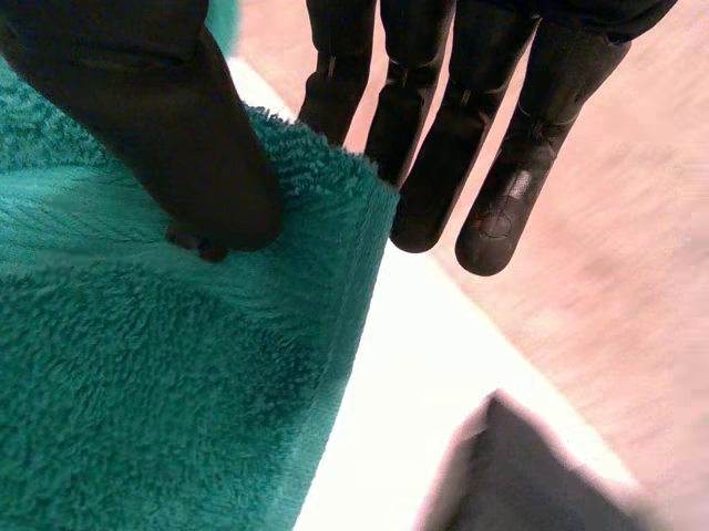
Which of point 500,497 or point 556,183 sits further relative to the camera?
point 556,183

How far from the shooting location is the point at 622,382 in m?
0.548

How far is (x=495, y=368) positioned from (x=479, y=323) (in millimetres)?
89

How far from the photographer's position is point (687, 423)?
1.728 ft

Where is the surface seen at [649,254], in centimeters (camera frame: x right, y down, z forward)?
(35.3, -0.8, 51.1)

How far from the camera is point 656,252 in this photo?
508 millimetres

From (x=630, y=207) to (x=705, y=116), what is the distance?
115 millimetres

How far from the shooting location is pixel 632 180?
1.657 feet

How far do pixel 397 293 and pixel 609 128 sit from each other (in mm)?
316

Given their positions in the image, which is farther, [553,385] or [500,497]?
[553,385]

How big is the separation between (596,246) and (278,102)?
491 mm

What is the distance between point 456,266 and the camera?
60.8 centimetres

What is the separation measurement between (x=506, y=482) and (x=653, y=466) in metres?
0.456

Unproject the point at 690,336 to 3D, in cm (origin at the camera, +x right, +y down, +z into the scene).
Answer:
(40.0, 8.8, 50.9)

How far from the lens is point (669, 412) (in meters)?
0.532

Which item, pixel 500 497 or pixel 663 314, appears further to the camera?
pixel 663 314

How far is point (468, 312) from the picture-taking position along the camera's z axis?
0.605 m

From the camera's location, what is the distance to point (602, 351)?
0.551 m

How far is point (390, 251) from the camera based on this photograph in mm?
558

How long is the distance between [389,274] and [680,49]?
15.64 inches

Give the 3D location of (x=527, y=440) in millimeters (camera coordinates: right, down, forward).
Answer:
(116, 118, 285)

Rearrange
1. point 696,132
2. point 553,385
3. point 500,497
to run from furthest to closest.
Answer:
point 553,385 > point 696,132 > point 500,497

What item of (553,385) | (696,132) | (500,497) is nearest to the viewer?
(500,497)
